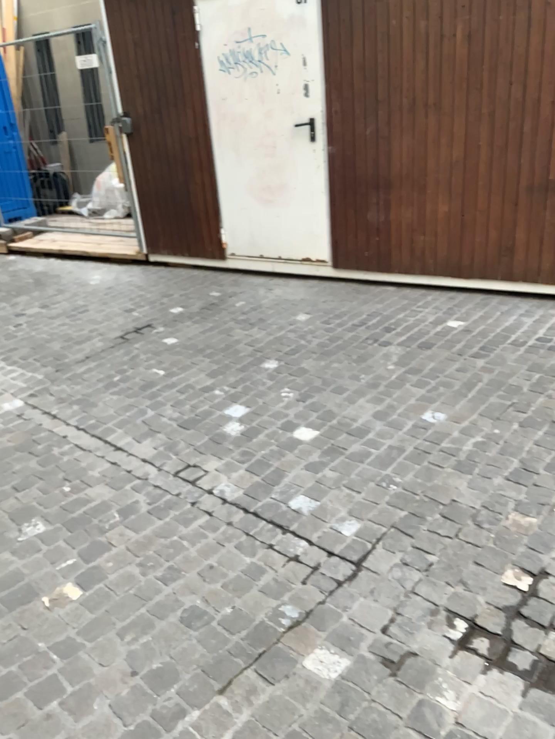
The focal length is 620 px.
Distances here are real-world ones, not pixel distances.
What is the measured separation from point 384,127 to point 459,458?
2645 mm

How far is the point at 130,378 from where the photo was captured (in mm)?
3680

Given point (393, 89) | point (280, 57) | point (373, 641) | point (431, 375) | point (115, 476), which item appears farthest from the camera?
point (280, 57)

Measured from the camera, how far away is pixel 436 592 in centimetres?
199

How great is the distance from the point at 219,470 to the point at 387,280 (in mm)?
2635

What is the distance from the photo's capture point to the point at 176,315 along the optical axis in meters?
4.61

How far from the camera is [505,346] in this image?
365 centimetres

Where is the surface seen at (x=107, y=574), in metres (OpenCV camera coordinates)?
(-0.59, 0.74, 2.14)

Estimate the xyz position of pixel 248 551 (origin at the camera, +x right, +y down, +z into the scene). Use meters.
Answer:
(-0.10, 0.69, 2.22)

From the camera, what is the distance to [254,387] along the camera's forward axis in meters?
3.44

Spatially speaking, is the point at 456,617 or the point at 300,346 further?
the point at 300,346

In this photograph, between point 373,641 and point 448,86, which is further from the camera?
point 448,86

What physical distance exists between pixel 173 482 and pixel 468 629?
1334 millimetres

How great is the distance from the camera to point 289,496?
2514 mm

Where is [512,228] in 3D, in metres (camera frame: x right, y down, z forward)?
(1.59, -0.90, 4.16)

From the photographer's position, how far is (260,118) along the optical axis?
187 inches

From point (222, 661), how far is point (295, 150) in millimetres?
3860

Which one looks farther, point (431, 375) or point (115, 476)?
point (431, 375)

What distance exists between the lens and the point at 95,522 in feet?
7.93

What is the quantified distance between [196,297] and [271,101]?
1.59m

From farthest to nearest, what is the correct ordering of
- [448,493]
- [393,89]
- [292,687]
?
[393,89] → [448,493] → [292,687]

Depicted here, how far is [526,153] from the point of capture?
3930 mm

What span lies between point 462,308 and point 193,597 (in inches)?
117
